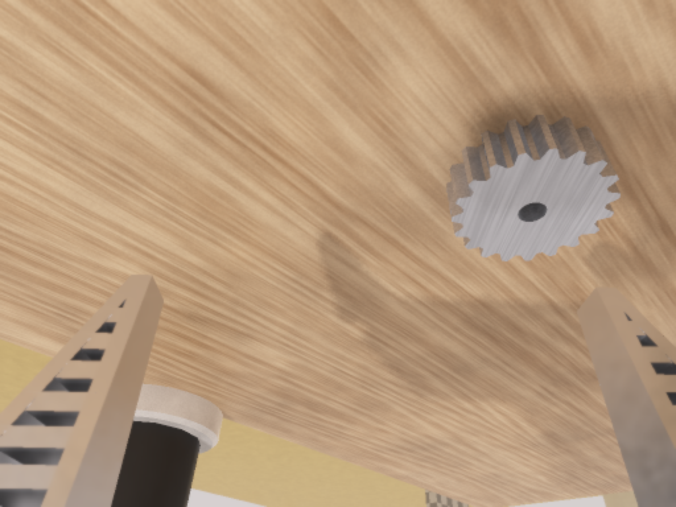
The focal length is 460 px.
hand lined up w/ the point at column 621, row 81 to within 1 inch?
No
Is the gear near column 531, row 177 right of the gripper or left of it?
Right
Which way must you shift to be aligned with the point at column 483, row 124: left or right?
Right
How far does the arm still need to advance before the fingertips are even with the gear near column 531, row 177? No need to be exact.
4 centimeters
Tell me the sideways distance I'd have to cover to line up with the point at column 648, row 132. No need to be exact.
Right by 8 centimeters
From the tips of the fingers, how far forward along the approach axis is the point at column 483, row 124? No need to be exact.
6 centimeters
